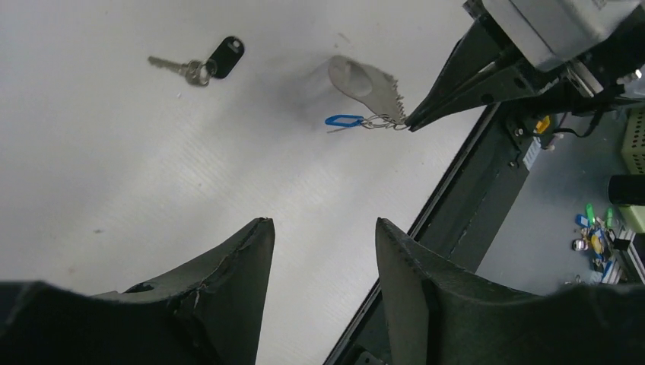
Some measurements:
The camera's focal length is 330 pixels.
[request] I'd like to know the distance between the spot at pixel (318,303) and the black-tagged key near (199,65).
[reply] roughly 278 millimetres
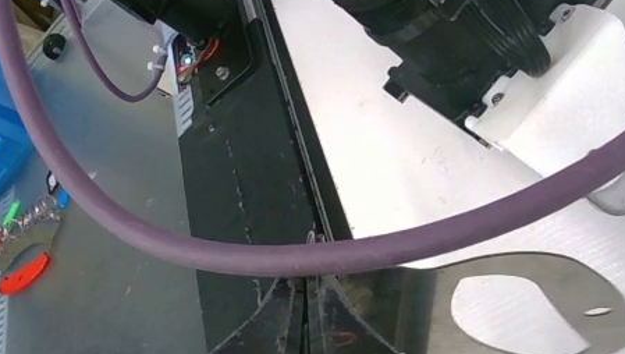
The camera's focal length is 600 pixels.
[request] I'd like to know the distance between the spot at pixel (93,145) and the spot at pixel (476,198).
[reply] roughly 514 millimetres
